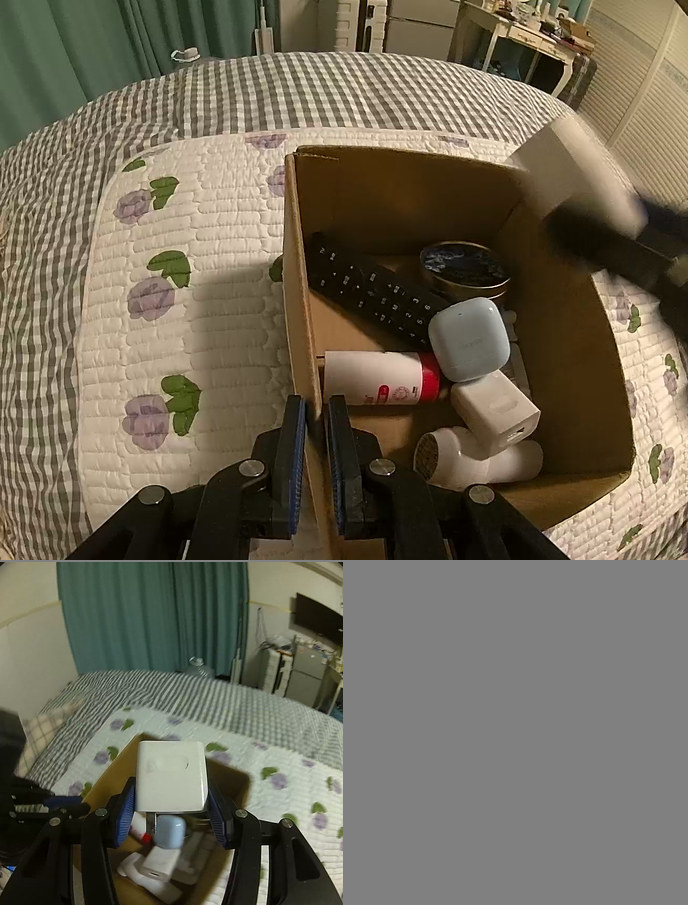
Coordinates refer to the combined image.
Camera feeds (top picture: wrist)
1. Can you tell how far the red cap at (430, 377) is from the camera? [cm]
19.2 cm
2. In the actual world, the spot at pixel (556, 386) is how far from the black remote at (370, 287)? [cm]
15.9 cm
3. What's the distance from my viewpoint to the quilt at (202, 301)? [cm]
23.5 cm
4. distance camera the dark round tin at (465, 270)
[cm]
23.1 cm
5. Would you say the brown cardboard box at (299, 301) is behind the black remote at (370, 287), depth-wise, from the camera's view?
no
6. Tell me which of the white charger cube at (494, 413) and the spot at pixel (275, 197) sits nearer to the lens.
the white charger cube at (494, 413)
